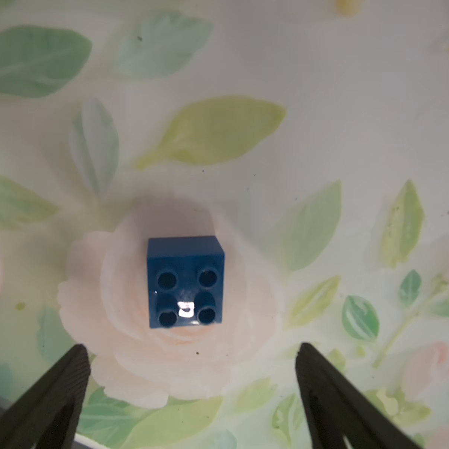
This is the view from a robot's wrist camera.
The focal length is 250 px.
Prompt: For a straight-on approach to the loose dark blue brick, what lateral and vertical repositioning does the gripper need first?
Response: Left 4 millimetres, then up 16 millimetres.

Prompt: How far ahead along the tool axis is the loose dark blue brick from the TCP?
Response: 21 millimetres.

